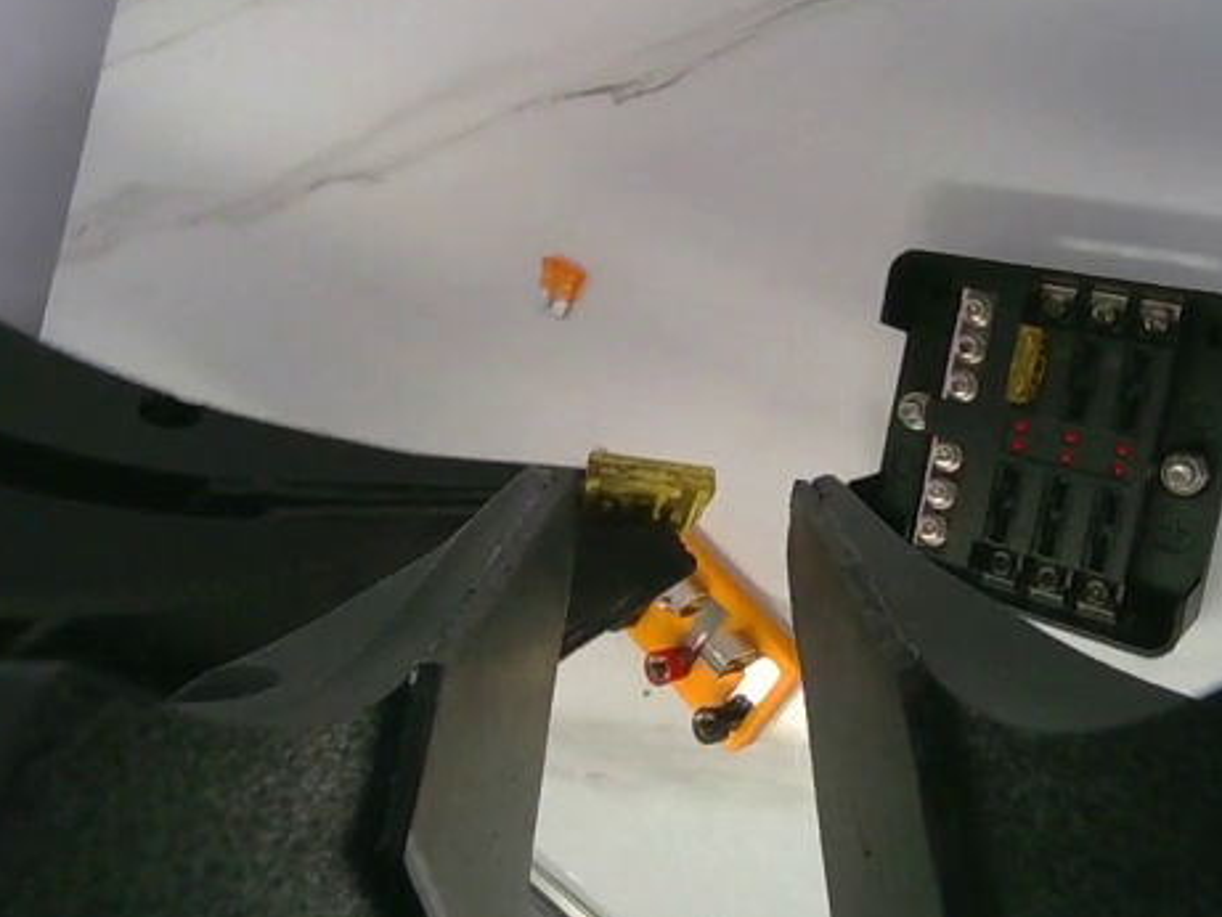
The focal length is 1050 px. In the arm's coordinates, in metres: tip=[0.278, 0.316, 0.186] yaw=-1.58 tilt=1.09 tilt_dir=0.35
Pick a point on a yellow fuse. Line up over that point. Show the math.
Yellow fuse: at (671, 488)
Spot straight below the gripper: (992, 487)
Gap right in the image ≈ -0.003 m
Gap up in the image ≈ 0.001 m
Image right, in the arm's axes = (cos(yaw), sin(yaw)) = (cos(-1.58), sin(-1.58)) = (-0.009, -1.000)
Image up, in the arm's axes = (-sin(yaw), cos(yaw)) = (1.000, -0.009)
Move = gap right × image right + gap up × image up = -0.003 × (-0.009, -1.000) + 0.001 × (1.000, -0.009) = (0.001, 0.003) m
New position = tip + move = (0.278, 0.316) + (0.001, 0.003) = (0.279, 0.319) m
Distance to move = √(0.001² + 0.003²) = 0.003 m
Already lined up (within 0.02 m)? 0.003 < 0.02, so yes
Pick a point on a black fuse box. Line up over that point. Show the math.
Black fuse box: at (1066, 404)
Spot straight below the gripper: (992, 487)
Gap right in the image ≈ 0.020 m
Gap up in the image ≈ 0.021 m
Image right, in the arm's axes = (cos(yaw), sin(yaw)) = (cos(-1.58), sin(-1.58)) = (-0.009, -1.000)
Image up, in the arm's axes = (-sin(yaw), cos(yaw)) = (1.000, -0.009)
Move = gap right × image right + gap up × image up = 0.020 × (-0.009, -1.000) + 0.021 × (1.000, -0.009) = (0.021, -0.020) m
New position = tip + move = (0.278, 0.316) + (0.021, -0.020) = (0.299, 0.296) m
Distance to move = √(0.021² + (-0.020)²) = 0.029 m
Already lined up (within 0.02 m)? 0.029 ≥ 0.02, so no
